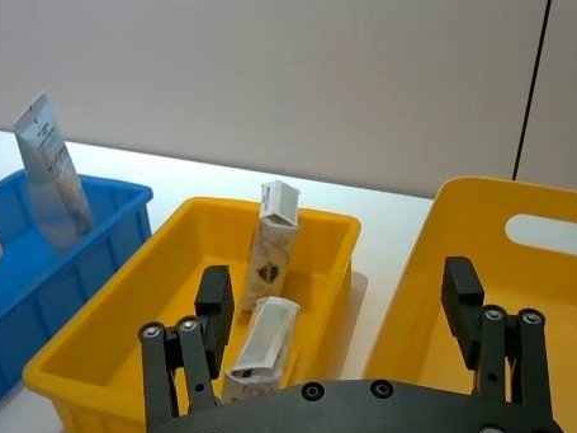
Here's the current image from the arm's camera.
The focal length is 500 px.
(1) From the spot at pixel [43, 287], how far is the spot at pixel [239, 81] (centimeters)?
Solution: Roughly 36.5 cm.
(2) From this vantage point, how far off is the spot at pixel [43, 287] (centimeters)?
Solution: Roughly 41.6 cm.
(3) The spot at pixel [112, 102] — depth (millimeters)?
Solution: Roughly 755 mm.
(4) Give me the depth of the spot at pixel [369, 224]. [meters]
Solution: Roughly 0.599 m.
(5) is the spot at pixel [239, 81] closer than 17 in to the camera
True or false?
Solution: False.
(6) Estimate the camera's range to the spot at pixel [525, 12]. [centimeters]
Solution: Roughly 49.0 cm.
